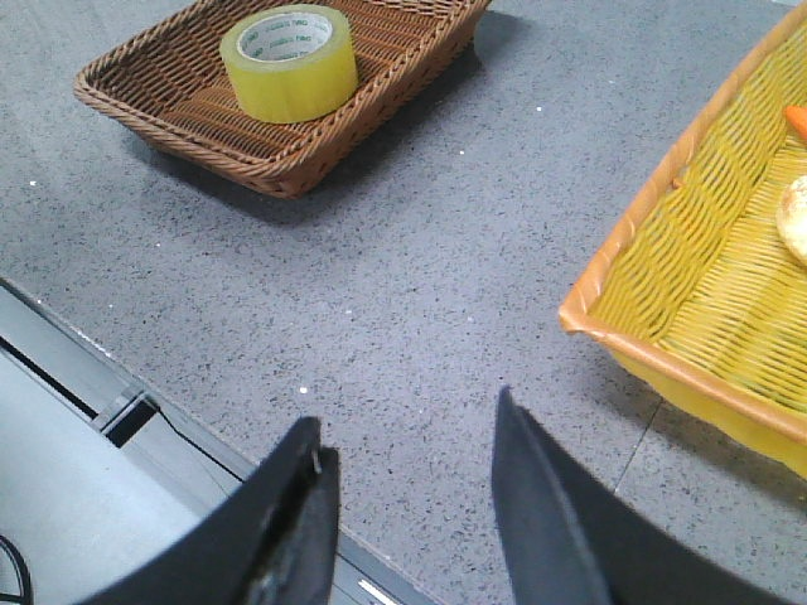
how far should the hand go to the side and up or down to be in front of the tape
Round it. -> 9 centimetres left and 6 centimetres up
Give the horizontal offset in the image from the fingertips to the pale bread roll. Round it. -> 23 centimetres right
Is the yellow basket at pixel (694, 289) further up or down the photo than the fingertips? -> up
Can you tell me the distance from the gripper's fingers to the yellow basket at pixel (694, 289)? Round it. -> 31 centimetres
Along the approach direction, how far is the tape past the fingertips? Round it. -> 43 centimetres
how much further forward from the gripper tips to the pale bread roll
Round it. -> 27 centimetres
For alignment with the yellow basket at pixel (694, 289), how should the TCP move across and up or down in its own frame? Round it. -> 17 centimetres right and 6 centimetres down
